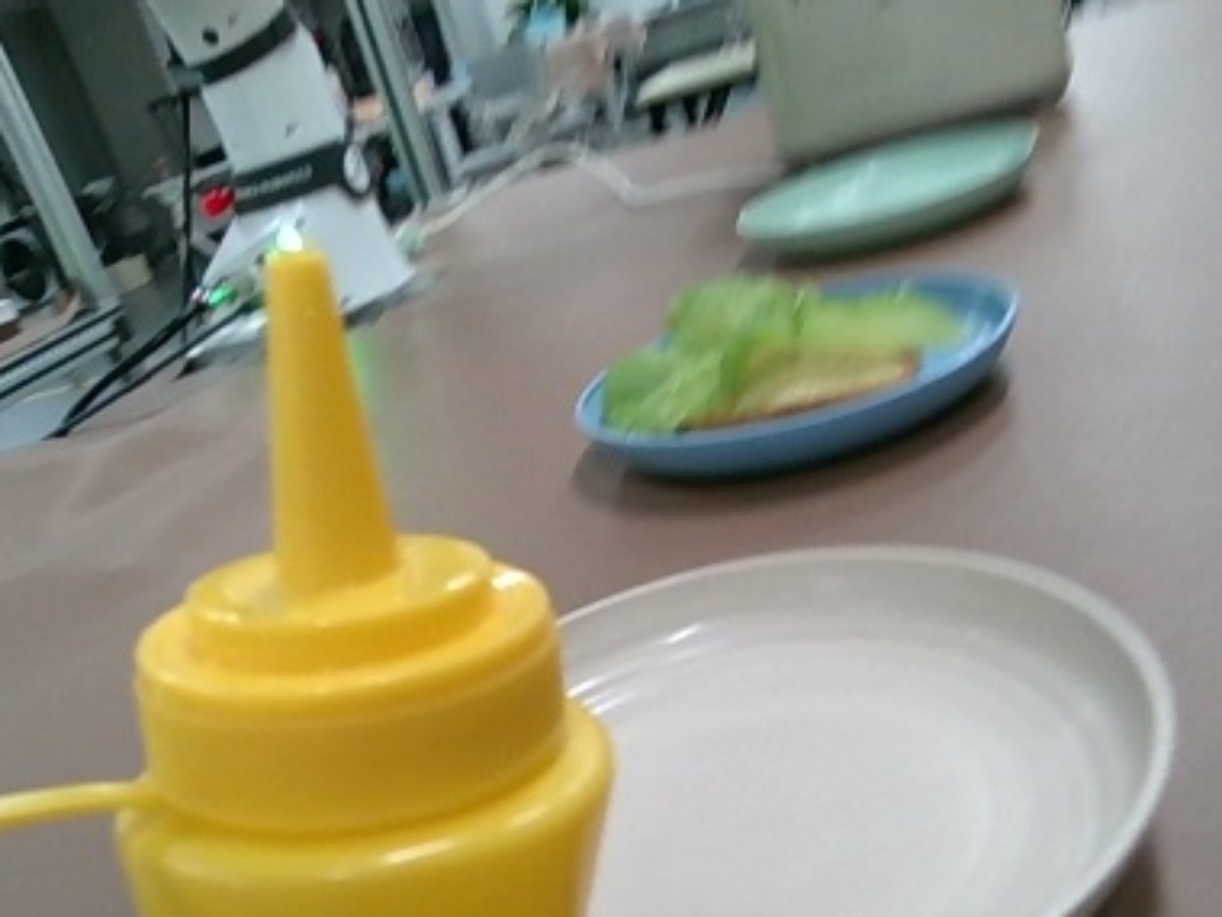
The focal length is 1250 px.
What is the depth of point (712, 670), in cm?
36.3
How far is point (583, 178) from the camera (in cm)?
151.3
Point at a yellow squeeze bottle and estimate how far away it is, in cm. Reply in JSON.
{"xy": [361, 847], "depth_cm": 8.7}
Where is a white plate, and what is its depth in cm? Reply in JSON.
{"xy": [892, 751], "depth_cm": 30.9}
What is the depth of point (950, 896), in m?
0.26
